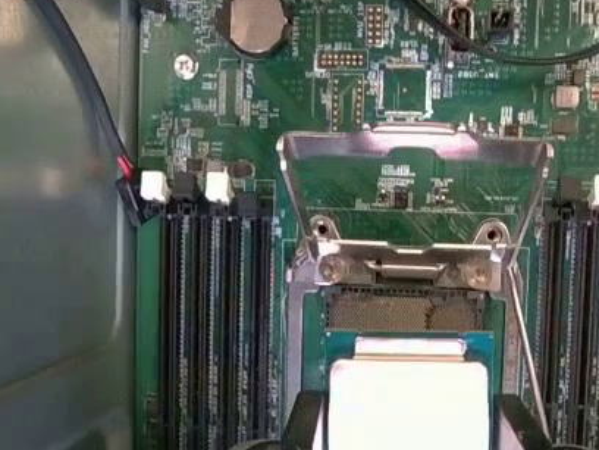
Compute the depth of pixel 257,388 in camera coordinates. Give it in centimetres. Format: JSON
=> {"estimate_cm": 19.6}
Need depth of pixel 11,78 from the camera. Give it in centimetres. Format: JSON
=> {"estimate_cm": 14.6}
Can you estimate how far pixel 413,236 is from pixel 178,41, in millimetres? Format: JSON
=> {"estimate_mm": 102}
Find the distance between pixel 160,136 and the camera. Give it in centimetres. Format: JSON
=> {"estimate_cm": 20.3}
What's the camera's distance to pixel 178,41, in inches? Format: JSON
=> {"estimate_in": 7.9}
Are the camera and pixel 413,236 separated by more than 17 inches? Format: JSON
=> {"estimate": false}
